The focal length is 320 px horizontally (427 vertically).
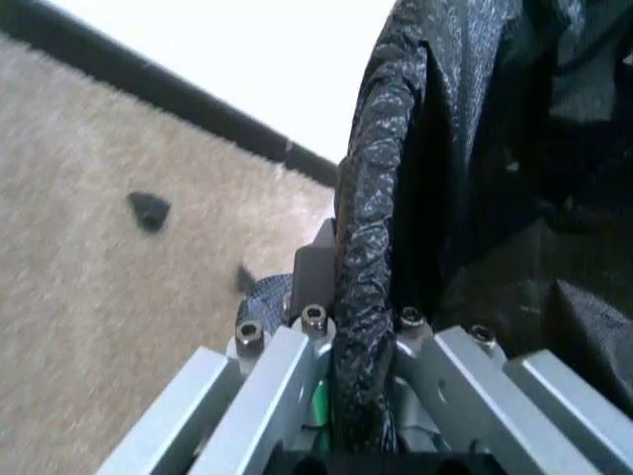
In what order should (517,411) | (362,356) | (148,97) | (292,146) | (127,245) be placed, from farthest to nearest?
(292,146) > (148,97) > (127,245) > (362,356) > (517,411)

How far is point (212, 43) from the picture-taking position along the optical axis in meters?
0.389

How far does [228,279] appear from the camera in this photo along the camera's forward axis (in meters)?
0.449

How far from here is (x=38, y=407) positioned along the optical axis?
27.2cm

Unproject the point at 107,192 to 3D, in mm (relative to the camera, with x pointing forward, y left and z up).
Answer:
(363, 237, 41)

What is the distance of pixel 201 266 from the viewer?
42.2 cm

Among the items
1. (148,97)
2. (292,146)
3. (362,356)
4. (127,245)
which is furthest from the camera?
(292,146)

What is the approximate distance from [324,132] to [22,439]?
0.472 metres

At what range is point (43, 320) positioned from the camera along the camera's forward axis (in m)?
0.291

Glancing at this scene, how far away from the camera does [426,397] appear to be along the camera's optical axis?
0.086 meters

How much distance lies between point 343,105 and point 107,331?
396 mm

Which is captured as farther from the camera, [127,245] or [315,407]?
[127,245]

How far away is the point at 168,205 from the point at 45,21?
0.184 meters

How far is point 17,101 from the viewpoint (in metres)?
0.324

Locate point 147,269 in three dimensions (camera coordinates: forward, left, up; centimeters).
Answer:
(37.2, 19.4, -2.6)

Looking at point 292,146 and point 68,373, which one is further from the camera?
point 292,146

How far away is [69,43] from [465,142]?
422mm

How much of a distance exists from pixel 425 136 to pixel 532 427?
3.02 inches

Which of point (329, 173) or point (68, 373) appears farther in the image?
point (329, 173)

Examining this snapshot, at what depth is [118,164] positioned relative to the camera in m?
0.381

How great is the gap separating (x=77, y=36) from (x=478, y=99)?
1.358 feet

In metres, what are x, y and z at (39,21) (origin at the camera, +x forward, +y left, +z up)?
(0.327, 0.284, 0.169)

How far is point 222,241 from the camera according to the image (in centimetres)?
45.8
